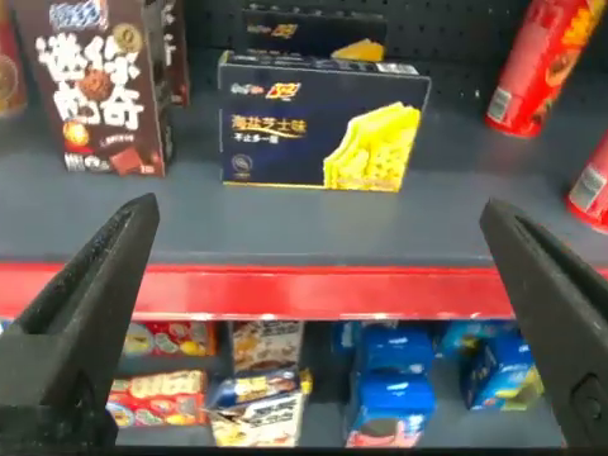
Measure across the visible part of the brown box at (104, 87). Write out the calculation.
Physical size ≈ 10.2 cm
Endpoints: (39, 89), (168, 86)
Size in the image = √((168 − 39)² + (89 − 86)²) = 129 px
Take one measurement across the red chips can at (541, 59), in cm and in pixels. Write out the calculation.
Physical size ≈ 6.7 cm
Endpoints: (514, 45), (569, 73)
Size in the image = √((569 − 514)² + (73 − 45)²) = 62 px
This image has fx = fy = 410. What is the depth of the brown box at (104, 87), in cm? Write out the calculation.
Distance = focal length × physical size / size in the image = 410 × 10.2 / 129 = 32.4 cm
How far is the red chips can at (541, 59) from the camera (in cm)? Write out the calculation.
Distance = focal length × physical size / size in the image = 410 × 6.7 / 62 = 44.3 cm
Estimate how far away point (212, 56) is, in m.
0.512
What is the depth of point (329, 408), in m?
0.629
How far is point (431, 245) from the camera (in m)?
0.332
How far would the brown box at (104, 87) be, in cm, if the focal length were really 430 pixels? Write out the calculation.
Distance = focal length × physical size / size in the image = 430 × 10.2 / 129 = 34.0 cm
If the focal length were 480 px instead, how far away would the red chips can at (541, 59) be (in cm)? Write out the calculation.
Distance = focal length × physical size / size in the image = 480 × 6.7 / 62 = 51.9 cm
